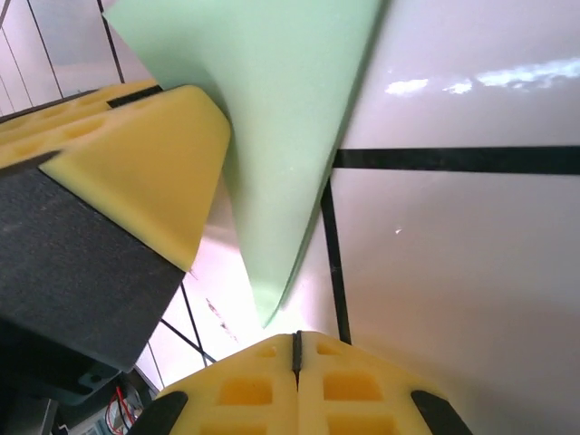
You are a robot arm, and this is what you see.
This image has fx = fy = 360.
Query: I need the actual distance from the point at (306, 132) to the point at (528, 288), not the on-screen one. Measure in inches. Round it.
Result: around 2 in
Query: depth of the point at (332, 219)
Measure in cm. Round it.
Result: around 8 cm
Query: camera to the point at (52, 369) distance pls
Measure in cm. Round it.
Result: around 9 cm
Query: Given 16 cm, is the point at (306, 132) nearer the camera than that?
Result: yes
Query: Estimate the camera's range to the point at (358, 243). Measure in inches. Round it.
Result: around 3 in
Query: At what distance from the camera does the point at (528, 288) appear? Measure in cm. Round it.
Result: around 6 cm
